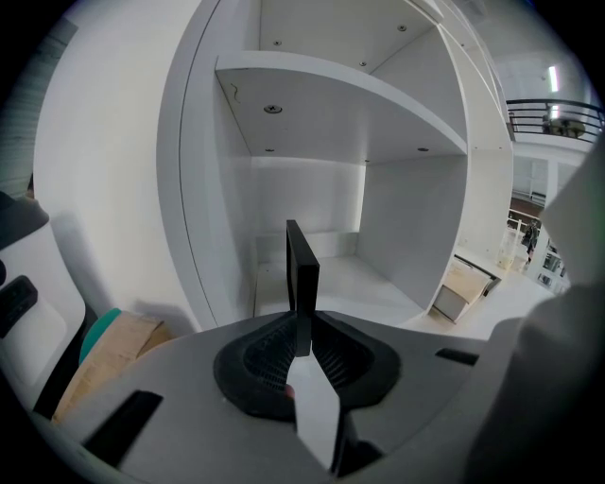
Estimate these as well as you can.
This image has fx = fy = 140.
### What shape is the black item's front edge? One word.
Rectangular

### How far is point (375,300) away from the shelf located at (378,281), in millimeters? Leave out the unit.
61

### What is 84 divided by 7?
It's 12.

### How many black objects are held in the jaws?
There is one black object held in the jaws.

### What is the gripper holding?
The gripper is holding a thin, black, flat-sided object.

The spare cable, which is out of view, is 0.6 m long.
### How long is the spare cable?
The spare cable is 0.6 m long.

